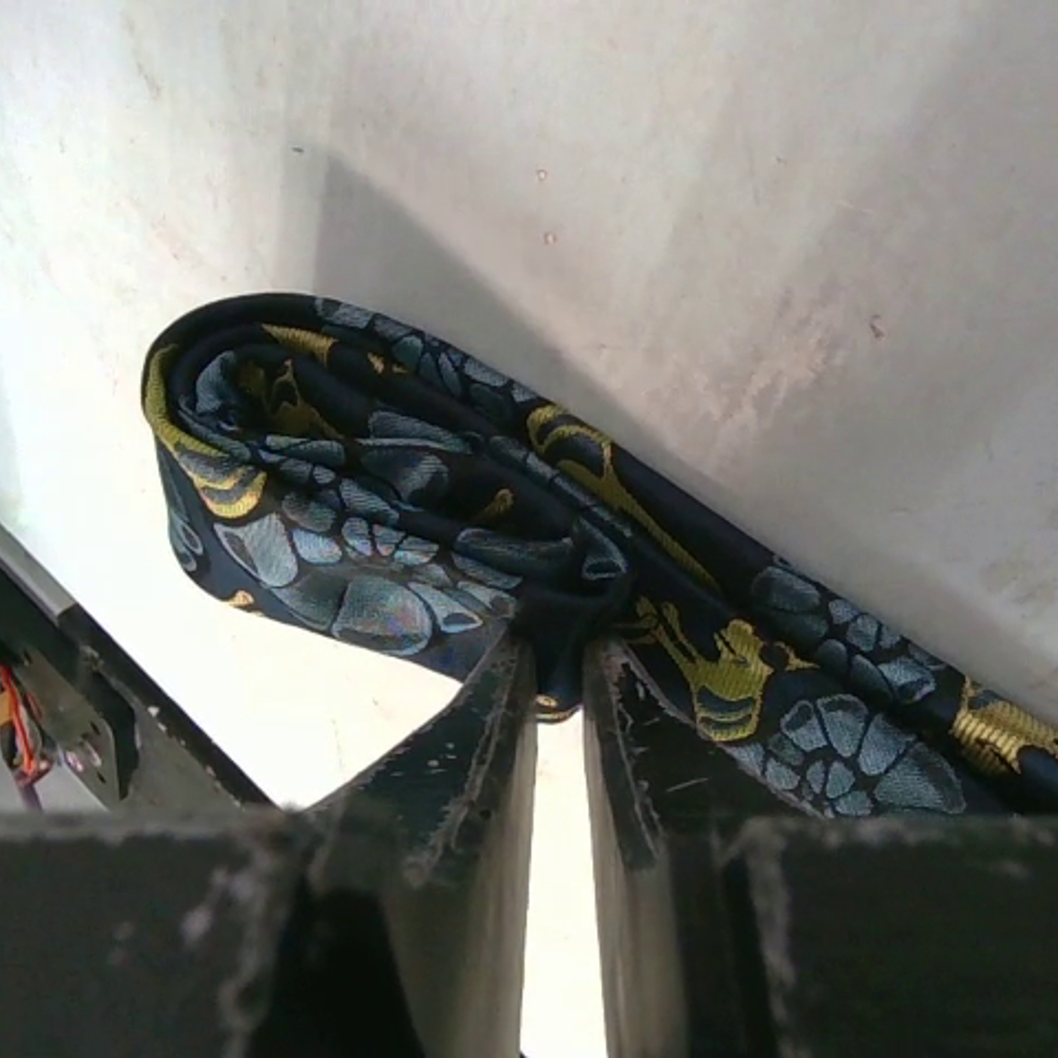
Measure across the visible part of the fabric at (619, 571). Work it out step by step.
Actual size ≈ 13.0 cm
Edges: (144, 401), (1053, 728)
Size in the image = √((1053 − 144)² + (728 − 401)²) = 966 px
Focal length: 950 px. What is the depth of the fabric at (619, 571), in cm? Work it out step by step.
Distance = focal length × actual size / size in the image = 950 × 13.0 / 966 = 12.8 cm
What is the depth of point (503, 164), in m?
0.128
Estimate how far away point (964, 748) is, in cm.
11.6
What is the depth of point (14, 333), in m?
0.248
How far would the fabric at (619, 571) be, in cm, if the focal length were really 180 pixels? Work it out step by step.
Distance = focal length × actual size / size in the image = 180 × 13.0 / 966 = 2.4 cm
